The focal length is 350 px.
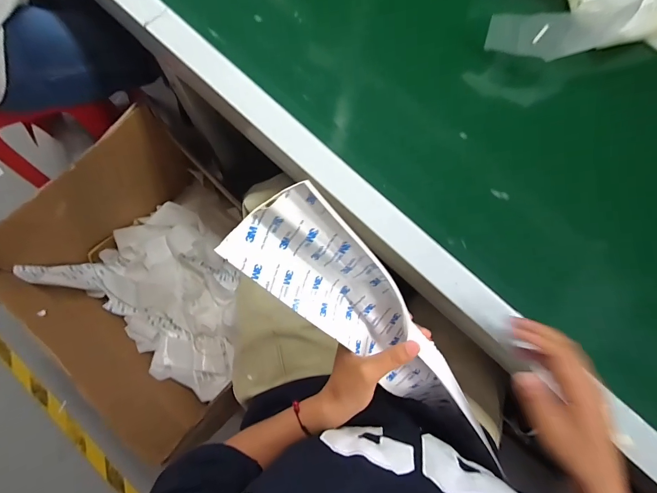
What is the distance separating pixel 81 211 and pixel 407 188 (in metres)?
0.957

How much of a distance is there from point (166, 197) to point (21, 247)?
1.143 ft

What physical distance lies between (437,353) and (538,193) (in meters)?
0.774

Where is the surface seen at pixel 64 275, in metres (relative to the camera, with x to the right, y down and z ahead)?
(-0.630, 0.070, 0.804)

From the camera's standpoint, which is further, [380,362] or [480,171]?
[480,171]

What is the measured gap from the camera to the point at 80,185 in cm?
66.5

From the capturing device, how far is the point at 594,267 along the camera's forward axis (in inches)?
34.15

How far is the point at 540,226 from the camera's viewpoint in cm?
94.9

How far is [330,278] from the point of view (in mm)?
304

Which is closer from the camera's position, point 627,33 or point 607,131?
point 627,33

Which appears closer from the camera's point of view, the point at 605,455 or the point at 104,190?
the point at 605,455

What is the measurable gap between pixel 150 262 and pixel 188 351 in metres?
0.248

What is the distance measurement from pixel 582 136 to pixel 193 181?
0.944 m

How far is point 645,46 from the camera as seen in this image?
0.473 metres

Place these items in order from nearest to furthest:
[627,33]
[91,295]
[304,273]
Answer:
[304,273] < [627,33] < [91,295]

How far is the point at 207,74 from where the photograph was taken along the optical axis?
456 millimetres

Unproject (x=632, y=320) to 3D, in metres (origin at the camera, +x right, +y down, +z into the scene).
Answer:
(0.729, 0.181, 0.856)

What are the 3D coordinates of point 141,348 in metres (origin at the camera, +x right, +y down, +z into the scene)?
(-0.463, 0.255, 0.833)

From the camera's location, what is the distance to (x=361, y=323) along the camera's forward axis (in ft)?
1.075

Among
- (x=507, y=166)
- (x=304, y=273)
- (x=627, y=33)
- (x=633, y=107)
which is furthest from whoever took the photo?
(x=507, y=166)

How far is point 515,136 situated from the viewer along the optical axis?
2.983ft

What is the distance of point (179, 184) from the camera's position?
3.190 feet

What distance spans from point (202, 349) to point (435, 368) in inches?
28.43
